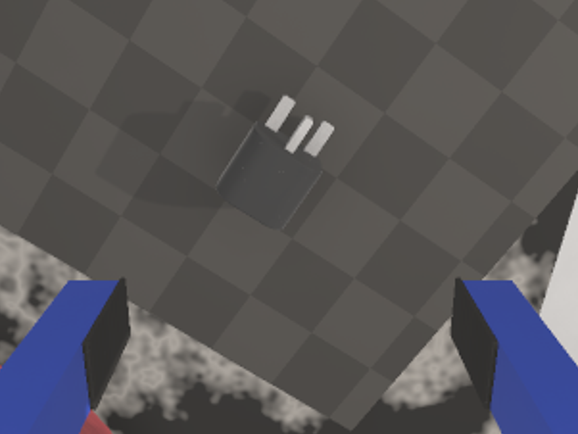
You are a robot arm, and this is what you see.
> Which is the more faraway one, the spot at pixel x=548, y=317 or the charger located at x=273, y=168?
a) the charger located at x=273, y=168 b) the spot at pixel x=548, y=317
b)
> Distance between the spot at pixel x=298, y=171 and the charger located at x=273, y=168 please
Use cm.
1.1 centimeters
> the depth at the spot at pixel x=202, y=37?
a) 15.1 centimeters b) 26.8 centimeters
b)
> Estimate how far from the lens the spot at pixel x=29, y=279 is.
a) 31.6 centimeters b) 19.0 centimeters c) 52.6 centimeters
a)
